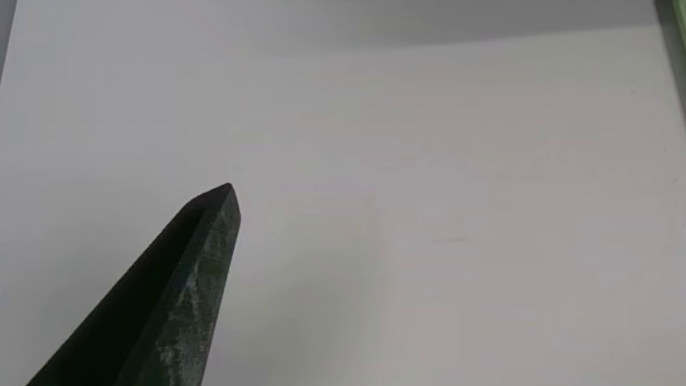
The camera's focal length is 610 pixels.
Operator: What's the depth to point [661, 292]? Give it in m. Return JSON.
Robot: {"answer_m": 0.294}
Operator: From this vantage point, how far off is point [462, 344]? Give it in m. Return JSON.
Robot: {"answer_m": 0.302}
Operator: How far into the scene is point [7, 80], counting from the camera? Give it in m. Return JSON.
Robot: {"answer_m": 0.422}
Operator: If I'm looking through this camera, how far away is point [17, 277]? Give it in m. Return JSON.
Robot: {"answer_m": 0.361}
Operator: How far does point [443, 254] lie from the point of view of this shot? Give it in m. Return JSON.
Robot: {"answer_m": 0.323}
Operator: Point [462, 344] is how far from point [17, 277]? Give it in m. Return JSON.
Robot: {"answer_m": 0.251}
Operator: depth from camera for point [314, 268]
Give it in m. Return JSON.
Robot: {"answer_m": 0.333}
